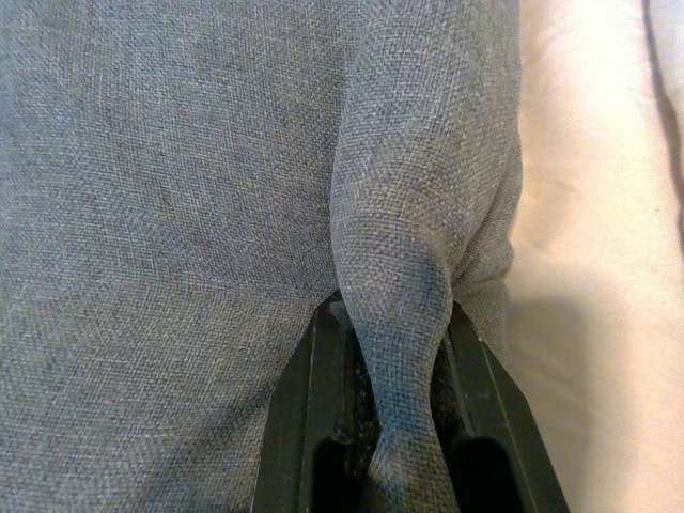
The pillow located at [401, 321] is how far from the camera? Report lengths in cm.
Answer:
7cm
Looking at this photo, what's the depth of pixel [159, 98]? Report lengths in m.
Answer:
0.10m
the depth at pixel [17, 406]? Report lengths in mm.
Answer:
80mm
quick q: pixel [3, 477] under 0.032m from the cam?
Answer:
no
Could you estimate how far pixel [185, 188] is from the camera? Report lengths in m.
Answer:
0.10m
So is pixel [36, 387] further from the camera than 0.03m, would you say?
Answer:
yes
